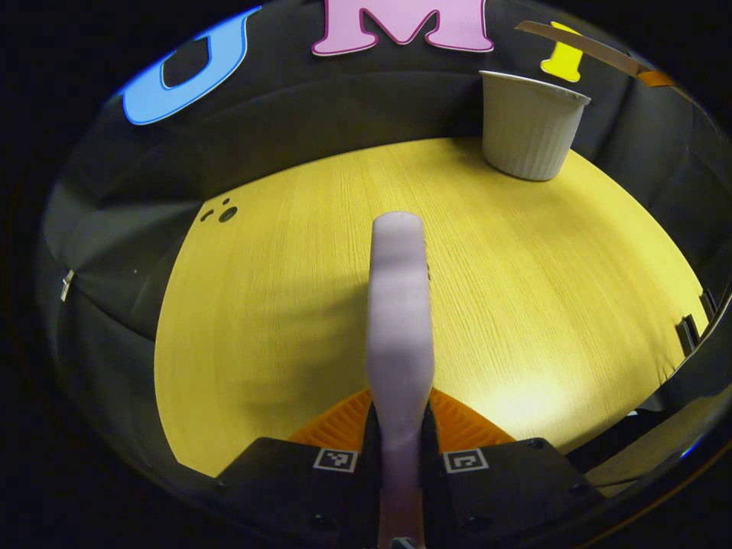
- How much distance lies between the spot at pixel (528, 389) and the spot at pixel (490, 169), point to point? Measure in cm.
- 46.3 centimeters.
- How much distance lies between the spot at pixel (313, 183) and the spot at pixel (242, 226), point to point? Measure in cm.
- 18.2 centimeters.
- How much distance lies between the spot at pixel (566, 269) and the spot at pixel (431, 446), point to point? Measure in cm.
- 32.9 centimeters.
- Which is closer to where the photo was taken from, the spot at pixel (431, 446) or the spot at pixel (242, 226)?
- The spot at pixel (431, 446).
